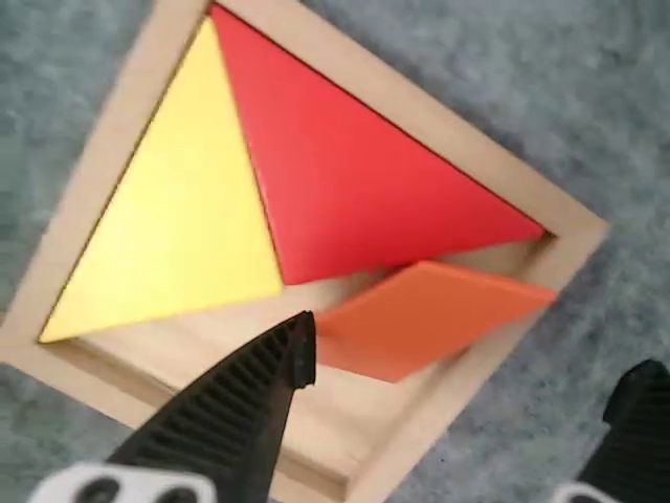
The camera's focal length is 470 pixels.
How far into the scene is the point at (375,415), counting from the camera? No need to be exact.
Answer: about 15 centimeters
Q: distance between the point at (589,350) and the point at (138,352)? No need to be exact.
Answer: about 14 centimeters
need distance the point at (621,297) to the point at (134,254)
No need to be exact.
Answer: about 14 centimeters
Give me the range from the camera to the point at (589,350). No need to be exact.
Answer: about 14 centimeters
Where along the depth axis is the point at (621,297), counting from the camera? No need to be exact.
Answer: about 14 centimeters
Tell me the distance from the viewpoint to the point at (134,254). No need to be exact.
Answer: about 13 centimeters
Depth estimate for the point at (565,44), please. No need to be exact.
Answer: about 12 centimeters
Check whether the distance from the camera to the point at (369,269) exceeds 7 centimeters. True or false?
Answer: true
